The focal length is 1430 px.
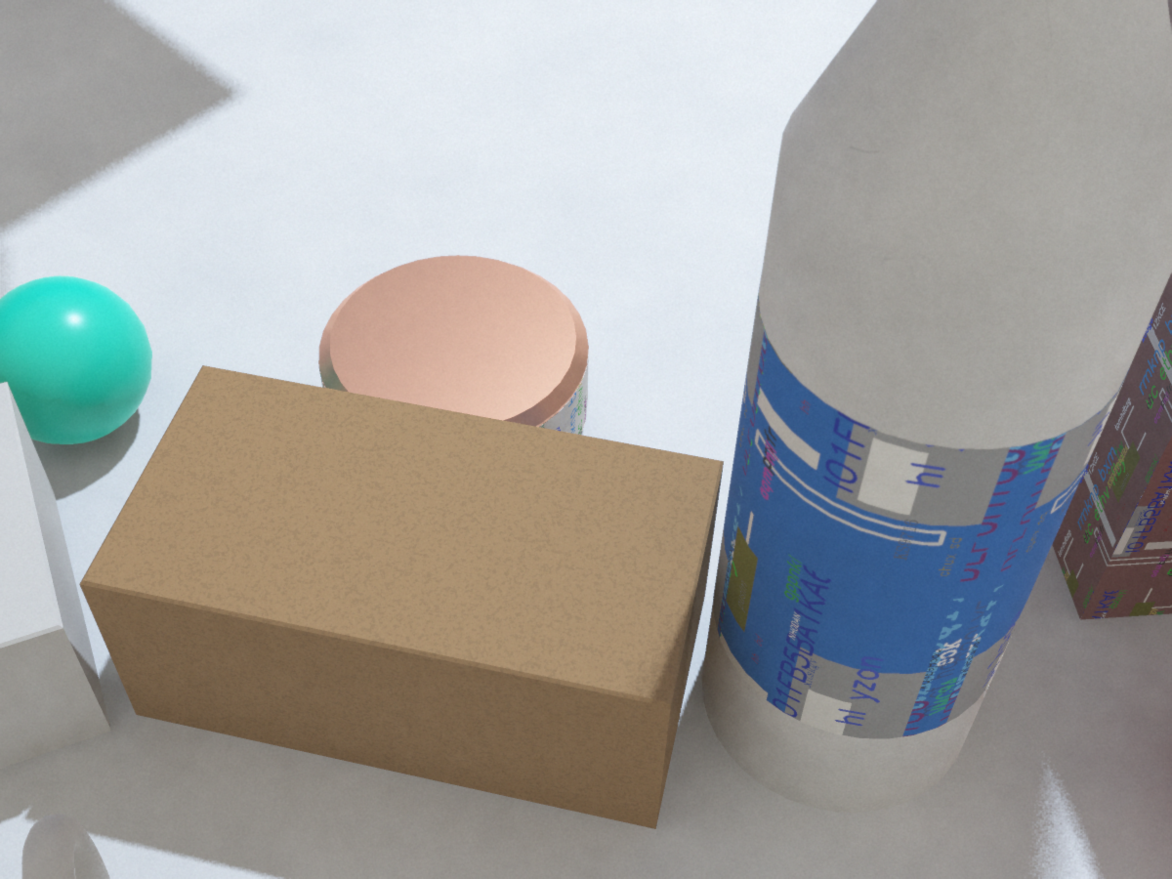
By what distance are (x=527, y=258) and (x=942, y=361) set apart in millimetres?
289

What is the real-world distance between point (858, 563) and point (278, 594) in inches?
5.53

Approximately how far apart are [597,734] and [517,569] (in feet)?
0.15

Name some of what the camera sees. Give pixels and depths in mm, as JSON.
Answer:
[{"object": "can", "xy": [463, 342], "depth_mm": 446}, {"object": "box", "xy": [413, 590], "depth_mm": 349}]

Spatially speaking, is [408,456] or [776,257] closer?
[776,257]

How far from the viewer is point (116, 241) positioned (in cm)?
52.6

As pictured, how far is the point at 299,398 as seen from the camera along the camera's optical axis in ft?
1.28

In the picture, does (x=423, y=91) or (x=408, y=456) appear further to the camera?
(x=423, y=91)

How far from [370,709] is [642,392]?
163 mm

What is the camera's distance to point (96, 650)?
0.41 m

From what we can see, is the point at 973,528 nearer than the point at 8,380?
Yes

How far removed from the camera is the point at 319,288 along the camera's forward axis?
512mm

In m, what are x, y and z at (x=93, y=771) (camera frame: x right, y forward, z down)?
(-0.133, 0.387, 0.090)

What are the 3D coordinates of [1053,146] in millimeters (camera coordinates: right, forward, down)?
(75, 230, -47)

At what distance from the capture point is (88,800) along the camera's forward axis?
38.1 cm

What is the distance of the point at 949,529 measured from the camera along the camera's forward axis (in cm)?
28.8

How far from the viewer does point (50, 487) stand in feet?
1.45

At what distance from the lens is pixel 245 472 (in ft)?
1.22
